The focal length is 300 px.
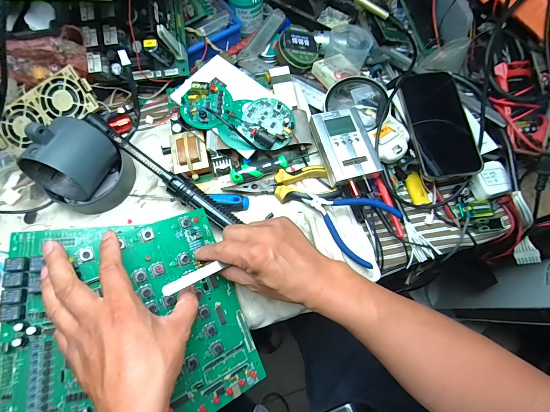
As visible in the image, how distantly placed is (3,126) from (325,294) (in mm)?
469

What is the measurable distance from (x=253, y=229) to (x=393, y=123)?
10.26 inches

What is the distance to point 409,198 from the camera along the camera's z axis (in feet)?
1.446

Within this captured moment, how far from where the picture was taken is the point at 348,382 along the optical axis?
18.51 inches

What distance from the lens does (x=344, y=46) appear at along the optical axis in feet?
1.592

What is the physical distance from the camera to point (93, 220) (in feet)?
1.357

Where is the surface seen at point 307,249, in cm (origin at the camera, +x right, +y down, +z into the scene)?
(3.5, 4.7, 32.7)

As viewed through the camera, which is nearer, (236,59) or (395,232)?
(395,232)

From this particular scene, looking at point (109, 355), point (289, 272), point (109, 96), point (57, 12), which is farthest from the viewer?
point (109, 96)

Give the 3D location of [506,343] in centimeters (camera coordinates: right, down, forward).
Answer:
(68.1, 40.6, 89.2)

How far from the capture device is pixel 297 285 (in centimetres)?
31.1

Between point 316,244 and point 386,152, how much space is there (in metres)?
0.160

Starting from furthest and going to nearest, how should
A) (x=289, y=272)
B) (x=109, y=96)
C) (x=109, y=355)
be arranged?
(x=109, y=96)
(x=289, y=272)
(x=109, y=355)

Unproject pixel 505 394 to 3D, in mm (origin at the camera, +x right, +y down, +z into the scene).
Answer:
(196, 161, 258)

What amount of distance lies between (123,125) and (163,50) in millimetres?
123

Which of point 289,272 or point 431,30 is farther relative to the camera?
point 431,30

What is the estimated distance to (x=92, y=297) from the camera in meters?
0.270

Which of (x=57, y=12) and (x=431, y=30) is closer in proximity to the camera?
(x=57, y=12)

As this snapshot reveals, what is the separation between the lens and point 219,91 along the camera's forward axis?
1.367 feet

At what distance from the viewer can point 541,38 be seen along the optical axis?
38.1cm

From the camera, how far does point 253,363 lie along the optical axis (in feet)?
1.185

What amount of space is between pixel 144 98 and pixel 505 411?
0.572 meters

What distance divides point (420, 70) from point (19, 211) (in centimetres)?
61.0
